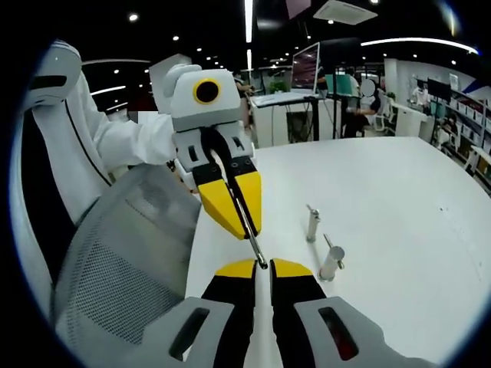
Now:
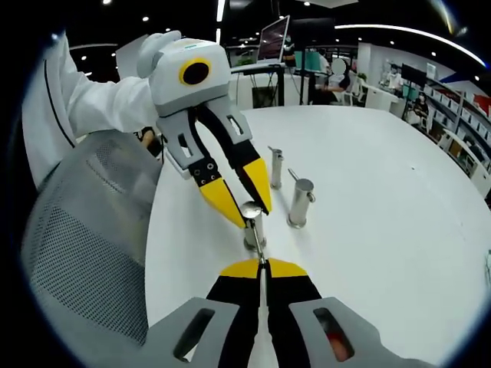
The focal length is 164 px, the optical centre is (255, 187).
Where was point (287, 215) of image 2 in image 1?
[318, 270]
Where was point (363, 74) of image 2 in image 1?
[392, 93]
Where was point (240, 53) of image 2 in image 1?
[272, 73]
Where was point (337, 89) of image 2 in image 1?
[369, 112]
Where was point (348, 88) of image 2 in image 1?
[379, 110]
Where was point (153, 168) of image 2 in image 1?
[192, 206]
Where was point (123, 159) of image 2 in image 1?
[162, 197]
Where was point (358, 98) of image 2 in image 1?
[389, 119]
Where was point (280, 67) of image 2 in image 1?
[314, 98]
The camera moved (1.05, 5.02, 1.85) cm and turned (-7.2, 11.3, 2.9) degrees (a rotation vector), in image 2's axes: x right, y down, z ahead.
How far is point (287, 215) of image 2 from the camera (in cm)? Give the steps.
Same point in image 1: (318, 270)
Lens distortion: too large to triangulate
Estimated depth ≈ 21.3 cm
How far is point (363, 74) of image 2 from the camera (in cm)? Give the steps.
Same point in image 1: (392, 93)
Lens distortion: too large to triangulate
Estimated depth ≈ 253.0 cm
